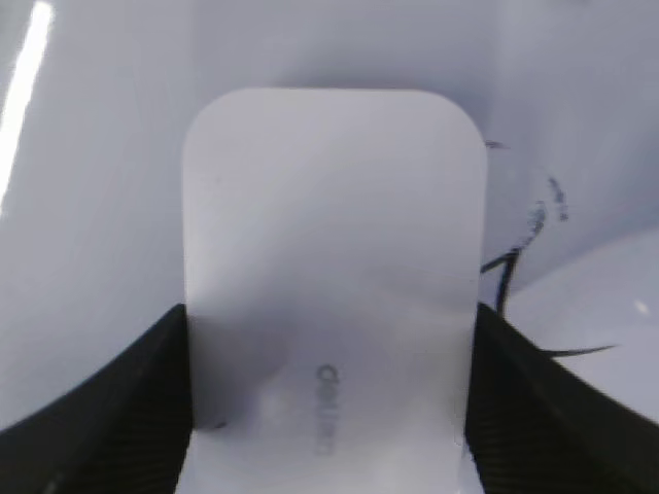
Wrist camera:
**Which is further off, point <138, 54> or point <371, 216>?**
Point <138, 54> lies farther out.

**Between point <356, 104> and point <171, 15>, which is nearer the lens?**
The nearer one is point <356, 104>.

**Of point <490, 431> and point <589, 27>, which lies nearer to the camera?**
Point <490, 431>, by the look of it.

**Distance of point <481, 94> from camera < 20 centimetres? Write 1 for yes and 0 for no.**
1

